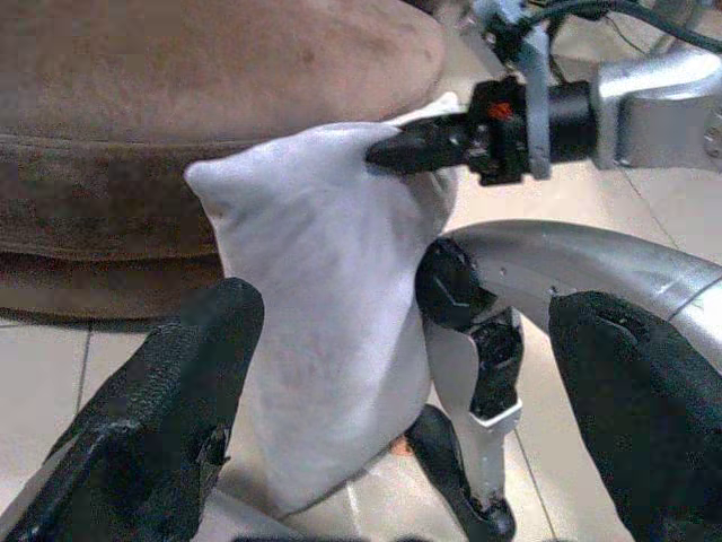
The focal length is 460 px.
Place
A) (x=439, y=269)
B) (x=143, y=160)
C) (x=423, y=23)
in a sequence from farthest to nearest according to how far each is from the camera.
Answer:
(x=423, y=23), (x=439, y=269), (x=143, y=160)

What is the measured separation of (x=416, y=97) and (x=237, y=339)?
450 millimetres

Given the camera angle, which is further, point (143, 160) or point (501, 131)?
point (143, 160)

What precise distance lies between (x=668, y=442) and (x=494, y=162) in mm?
232

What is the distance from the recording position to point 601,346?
0.266 feet

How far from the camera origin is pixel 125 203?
1.266 ft

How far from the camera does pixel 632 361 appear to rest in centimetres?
7.3

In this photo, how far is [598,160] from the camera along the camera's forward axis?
27.0cm

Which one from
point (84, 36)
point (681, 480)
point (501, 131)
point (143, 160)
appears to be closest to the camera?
point (681, 480)

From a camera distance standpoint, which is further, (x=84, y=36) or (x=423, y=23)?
(x=423, y=23)

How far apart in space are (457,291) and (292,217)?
0.521 ft

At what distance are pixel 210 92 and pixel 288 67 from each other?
2.66 inches

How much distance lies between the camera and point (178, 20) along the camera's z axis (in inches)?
13.46

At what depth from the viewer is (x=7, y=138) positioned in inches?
12.67

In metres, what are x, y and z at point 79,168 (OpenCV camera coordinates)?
(-0.220, -0.077, 0.349)

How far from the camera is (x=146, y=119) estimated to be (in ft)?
1.094

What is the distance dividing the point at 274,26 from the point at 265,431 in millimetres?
376

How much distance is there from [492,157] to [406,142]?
58 mm

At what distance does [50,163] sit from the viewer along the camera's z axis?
1.118 feet

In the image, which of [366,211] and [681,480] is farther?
[366,211]

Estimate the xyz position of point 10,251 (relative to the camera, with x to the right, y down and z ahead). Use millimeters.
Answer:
(-334, -17, 427)

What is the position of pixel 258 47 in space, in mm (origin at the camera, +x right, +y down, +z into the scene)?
(-85, -175, 361)

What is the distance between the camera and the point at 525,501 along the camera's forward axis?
611mm
